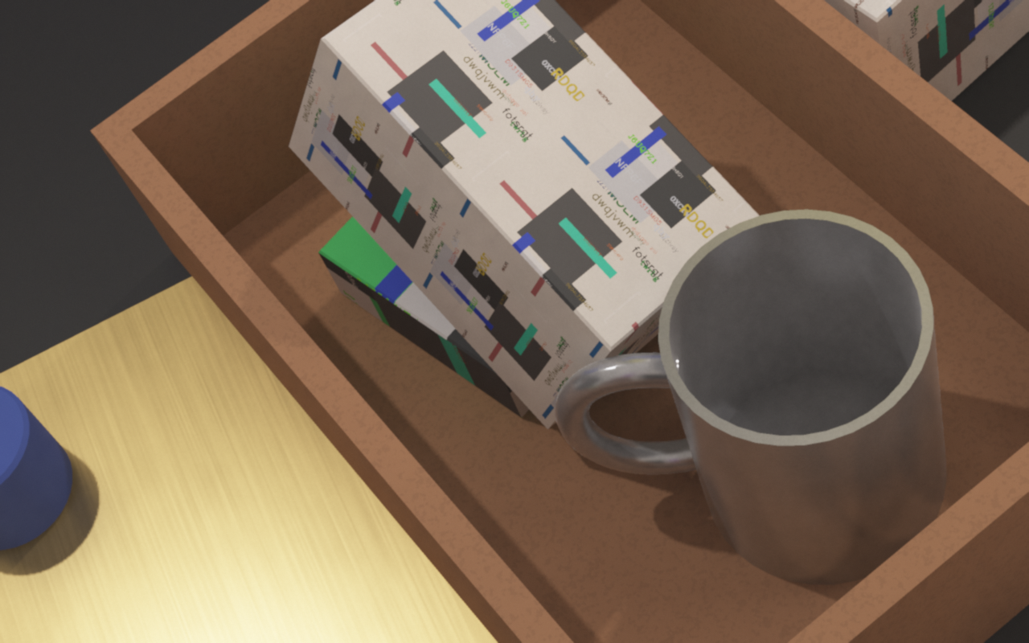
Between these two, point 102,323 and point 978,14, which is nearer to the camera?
point 978,14

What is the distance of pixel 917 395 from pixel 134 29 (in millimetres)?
384

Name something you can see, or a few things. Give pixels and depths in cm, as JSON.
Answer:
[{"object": "box", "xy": [511, 178], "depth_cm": 57.5}]

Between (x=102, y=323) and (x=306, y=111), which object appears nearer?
(x=306, y=111)

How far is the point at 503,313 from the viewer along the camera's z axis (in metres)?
0.600

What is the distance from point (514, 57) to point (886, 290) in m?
0.127

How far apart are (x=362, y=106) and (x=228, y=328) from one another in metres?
0.146

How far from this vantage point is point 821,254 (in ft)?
1.889

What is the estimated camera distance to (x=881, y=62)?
0.607 meters

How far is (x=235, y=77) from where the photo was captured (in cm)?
67.4

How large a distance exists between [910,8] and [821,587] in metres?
0.182

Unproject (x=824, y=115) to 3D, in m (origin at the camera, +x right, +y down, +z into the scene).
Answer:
(0.101, -0.067, 0.656)

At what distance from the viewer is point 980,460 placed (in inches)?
24.09

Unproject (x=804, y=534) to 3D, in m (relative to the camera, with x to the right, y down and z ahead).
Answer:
(0.083, 0.061, 0.573)

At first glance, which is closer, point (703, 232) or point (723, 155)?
point (703, 232)

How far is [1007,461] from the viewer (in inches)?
20.94

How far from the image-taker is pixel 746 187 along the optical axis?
682 mm

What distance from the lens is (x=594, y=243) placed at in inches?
22.60
